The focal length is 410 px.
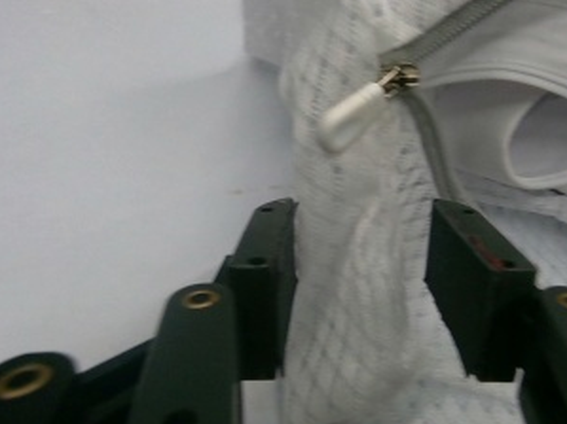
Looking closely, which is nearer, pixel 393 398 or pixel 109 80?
pixel 393 398

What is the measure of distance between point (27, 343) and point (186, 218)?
0.056 m

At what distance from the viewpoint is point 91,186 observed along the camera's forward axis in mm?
153

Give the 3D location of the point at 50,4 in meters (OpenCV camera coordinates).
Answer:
(-0.121, -0.108, 0.227)

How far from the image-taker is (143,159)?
6.30 inches

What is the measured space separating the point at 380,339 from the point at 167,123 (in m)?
0.124

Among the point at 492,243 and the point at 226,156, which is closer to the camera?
the point at 492,243

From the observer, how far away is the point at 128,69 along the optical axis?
0.636 ft

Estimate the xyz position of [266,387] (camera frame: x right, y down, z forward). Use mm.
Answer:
(-4, 39, 93)

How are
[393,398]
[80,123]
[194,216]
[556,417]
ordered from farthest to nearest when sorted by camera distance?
[80,123], [194,216], [393,398], [556,417]

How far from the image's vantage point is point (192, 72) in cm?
19.4

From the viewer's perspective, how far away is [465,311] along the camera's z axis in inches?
3.00

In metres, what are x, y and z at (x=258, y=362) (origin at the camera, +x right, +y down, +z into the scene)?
(-0.004, 0.028, 0.076)

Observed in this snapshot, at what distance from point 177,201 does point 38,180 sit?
5.0 cm

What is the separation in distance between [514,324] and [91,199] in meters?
0.136

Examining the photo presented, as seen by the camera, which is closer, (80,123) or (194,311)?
(194,311)

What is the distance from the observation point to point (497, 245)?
7.6 centimetres

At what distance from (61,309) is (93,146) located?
0.220ft

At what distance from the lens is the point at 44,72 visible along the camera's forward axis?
0.192 m

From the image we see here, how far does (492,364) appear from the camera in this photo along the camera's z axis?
71 millimetres

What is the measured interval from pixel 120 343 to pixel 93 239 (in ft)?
0.126

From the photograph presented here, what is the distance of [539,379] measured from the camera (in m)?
0.062

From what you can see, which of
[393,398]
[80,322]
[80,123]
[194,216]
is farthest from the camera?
[80,123]
